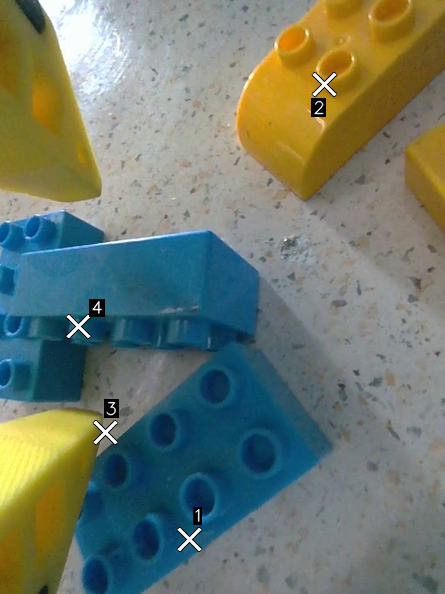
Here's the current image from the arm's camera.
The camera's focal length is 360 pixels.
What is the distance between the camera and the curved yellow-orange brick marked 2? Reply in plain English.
The curved yellow-orange brick marked 2 sits about 8.6 centimetres away.
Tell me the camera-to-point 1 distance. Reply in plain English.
Looks like 7.7 centimetres.
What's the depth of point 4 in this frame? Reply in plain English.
9.4 centimetres from the camera.
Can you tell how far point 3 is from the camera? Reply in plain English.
It's roughly 11.7 centimetres from the lens.
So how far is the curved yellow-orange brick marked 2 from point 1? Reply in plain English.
Best guess: 10.8 centimetres.
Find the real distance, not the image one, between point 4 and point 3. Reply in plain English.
That's roughly 4.3 centimetres.
